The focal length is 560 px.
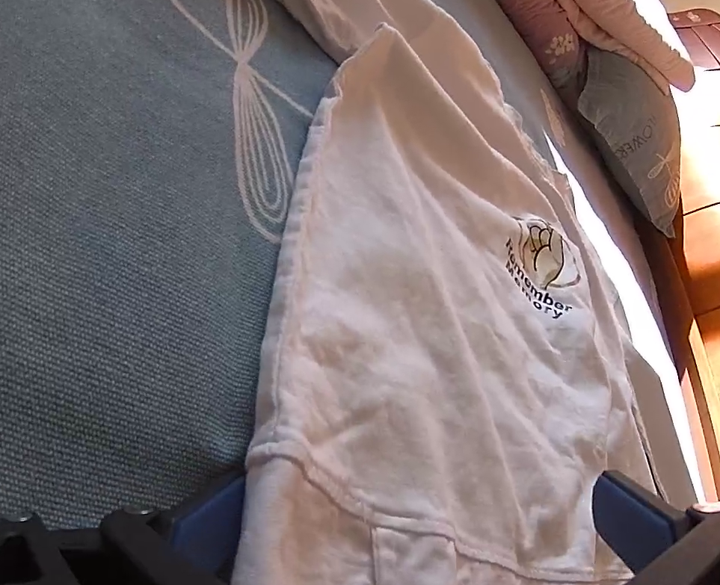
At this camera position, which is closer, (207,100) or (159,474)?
(159,474)

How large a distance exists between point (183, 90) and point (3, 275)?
0.318 feet

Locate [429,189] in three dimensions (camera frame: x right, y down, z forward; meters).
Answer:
(0.037, -0.056, 0.297)

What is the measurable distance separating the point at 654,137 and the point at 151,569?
1140mm

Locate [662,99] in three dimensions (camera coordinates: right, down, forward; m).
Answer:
(0.616, -0.422, 0.999)

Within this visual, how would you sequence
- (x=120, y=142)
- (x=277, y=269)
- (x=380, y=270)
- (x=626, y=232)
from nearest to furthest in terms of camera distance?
(x=120, y=142)
(x=277, y=269)
(x=380, y=270)
(x=626, y=232)

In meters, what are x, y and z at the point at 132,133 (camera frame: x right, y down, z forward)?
(-0.071, -0.050, 0.158)

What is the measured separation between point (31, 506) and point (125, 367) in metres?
0.043

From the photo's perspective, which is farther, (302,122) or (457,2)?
(457,2)

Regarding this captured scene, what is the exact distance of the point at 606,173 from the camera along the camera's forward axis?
1061 millimetres

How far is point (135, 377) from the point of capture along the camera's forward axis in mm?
133

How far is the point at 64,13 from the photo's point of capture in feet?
0.478

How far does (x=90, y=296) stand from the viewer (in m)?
0.131

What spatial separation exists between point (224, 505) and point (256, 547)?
12 millimetres

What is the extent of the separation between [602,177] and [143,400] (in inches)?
39.61

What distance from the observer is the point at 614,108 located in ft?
3.053

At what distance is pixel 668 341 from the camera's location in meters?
0.988

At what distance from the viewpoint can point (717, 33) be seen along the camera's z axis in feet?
4.539

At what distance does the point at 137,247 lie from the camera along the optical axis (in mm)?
147

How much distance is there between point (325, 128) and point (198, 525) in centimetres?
17.3

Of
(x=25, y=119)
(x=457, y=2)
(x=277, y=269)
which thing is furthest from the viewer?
(x=457, y=2)

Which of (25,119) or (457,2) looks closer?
(25,119)

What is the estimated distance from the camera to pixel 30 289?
118 millimetres
